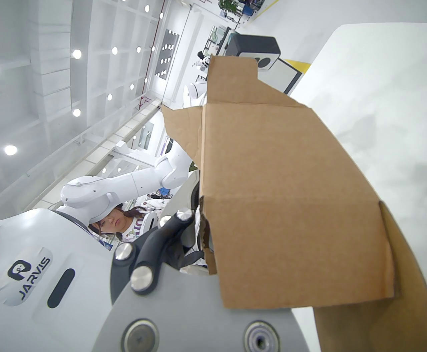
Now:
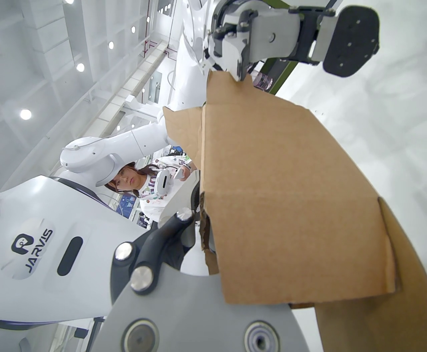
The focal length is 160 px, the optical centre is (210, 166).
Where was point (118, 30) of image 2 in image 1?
[118, 86]
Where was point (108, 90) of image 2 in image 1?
[100, 135]
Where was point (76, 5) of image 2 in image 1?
[82, 61]
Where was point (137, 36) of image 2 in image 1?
[134, 92]
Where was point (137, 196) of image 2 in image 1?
[120, 239]
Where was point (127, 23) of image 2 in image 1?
[127, 81]
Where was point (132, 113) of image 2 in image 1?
[121, 157]
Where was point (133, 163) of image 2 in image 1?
[121, 205]
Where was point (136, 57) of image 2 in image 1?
[131, 109]
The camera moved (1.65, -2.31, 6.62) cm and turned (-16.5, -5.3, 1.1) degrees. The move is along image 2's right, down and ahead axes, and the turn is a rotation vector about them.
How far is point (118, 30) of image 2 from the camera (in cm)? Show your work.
Same point in image 1: (118, 86)
Lens distortion: too large to triangulate
Depth by eye ~ 462.7 cm
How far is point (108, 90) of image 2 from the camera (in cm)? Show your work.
Same point in image 1: (100, 135)
Lens distortion: small
Corrected for the turn = (100, 135) rotated by (16.5, 5.3, -1.1) degrees = (110, 89)
Parallax in x = 110 - 108 = 2 px, too small to triangulate
Depth by eye ~ 526.9 cm
